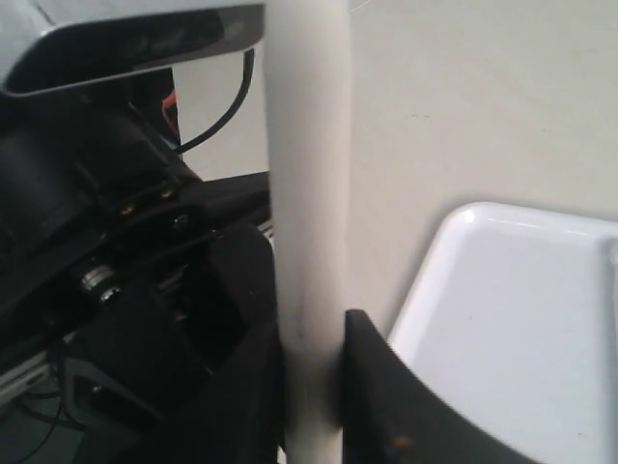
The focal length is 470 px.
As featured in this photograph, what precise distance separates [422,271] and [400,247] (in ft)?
0.110

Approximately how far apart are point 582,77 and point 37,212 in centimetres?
45.0

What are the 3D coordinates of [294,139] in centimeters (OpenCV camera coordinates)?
(-0.2, -1.1, 7.4)

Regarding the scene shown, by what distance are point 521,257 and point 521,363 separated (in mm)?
78

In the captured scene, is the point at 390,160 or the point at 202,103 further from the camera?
the point at 202,103

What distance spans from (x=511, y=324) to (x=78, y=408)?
0.922ft

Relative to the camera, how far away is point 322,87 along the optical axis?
71 mm

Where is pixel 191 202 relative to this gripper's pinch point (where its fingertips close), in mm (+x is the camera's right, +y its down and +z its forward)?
(-33, -36, 8)

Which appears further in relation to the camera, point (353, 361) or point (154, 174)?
point (154, 174)

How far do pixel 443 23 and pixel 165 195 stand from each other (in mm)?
521

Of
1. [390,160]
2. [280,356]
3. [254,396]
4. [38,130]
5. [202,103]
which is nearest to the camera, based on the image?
[254,396]

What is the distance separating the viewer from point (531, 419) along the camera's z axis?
283 mm

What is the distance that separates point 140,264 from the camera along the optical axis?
4.90 inches

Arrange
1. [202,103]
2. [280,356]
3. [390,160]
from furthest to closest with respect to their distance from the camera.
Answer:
[202,103] > [390,160] > [280,356]

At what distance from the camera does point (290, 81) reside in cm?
7.0

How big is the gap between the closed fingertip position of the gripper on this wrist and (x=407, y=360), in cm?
23.5

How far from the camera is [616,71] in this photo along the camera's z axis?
41.2cm

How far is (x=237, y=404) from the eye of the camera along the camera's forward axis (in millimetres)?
76

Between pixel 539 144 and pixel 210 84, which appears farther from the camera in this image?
pixel 210 84

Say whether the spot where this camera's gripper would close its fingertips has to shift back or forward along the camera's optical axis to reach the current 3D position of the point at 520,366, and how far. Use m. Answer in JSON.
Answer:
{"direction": "forward", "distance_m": 0.182}

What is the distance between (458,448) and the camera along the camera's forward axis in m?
0.063

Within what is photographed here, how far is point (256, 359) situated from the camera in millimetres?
90

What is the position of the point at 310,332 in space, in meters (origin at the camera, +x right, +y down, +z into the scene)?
(0.001, 0.022, 0.088)

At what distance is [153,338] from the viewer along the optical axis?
0.113m

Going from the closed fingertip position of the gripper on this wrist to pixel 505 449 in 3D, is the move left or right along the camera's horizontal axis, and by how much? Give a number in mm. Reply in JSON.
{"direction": "right", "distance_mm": 25}

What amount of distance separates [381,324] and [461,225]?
101 mm

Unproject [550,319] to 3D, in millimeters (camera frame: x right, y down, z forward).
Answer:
(158, 69, 311)
